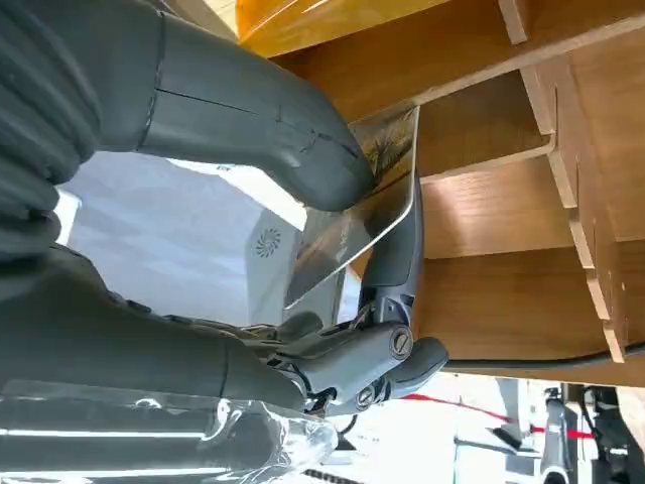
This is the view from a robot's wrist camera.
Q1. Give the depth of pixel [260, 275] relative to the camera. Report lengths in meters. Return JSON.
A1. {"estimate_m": 1.24}

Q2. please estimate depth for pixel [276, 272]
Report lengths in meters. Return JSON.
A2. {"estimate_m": 1.20}

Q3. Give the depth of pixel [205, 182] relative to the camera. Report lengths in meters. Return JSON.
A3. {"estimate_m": 2.17}

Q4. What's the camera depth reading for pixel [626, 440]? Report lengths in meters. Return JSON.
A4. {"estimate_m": 1.41}

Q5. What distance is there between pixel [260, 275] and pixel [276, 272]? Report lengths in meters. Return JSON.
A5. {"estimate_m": 0.06}

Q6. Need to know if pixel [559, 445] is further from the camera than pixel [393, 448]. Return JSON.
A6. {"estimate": false}

